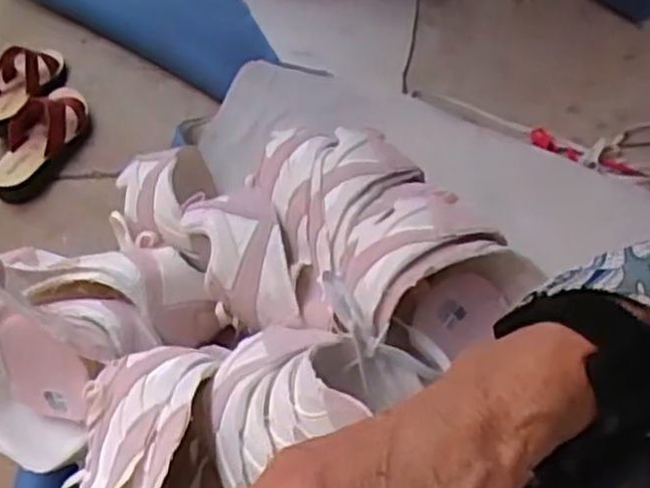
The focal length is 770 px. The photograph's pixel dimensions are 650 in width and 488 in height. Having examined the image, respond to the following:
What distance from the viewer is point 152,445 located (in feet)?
1.592

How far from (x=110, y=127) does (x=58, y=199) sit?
0.540ft

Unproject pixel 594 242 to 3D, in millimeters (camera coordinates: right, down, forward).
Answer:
(376, -3, 1076)

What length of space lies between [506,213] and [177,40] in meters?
0.787

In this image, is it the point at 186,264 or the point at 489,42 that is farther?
the point at 489,42

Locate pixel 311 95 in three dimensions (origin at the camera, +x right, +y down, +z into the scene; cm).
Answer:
(-2.1, -23.5, 121.7)

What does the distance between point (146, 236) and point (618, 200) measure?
672 mm

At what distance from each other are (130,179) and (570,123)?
2.402 feet

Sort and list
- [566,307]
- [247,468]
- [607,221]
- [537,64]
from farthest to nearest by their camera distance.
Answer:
[537,64] > [607,221] > [247,468] > [566,307]

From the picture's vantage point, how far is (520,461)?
0.814ft

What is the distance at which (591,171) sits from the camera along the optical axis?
1077 mm

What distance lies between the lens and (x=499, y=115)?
3.971ft

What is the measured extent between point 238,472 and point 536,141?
0.813 meters

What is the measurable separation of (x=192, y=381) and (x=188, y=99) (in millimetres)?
867

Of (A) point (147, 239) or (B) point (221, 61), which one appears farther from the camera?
(B) point (221, 61)

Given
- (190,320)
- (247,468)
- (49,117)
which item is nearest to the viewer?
(247,468)

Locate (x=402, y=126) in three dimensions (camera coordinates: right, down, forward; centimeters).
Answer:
(11.4, -17.3, 113.7)

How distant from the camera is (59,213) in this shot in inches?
43.41

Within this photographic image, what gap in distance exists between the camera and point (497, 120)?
1199 mm

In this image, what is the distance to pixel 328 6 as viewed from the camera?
1442 millimetres

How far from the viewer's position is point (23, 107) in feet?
3.809

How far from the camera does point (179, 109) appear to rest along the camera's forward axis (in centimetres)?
129.7

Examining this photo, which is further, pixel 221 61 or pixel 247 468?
pixel 221 61
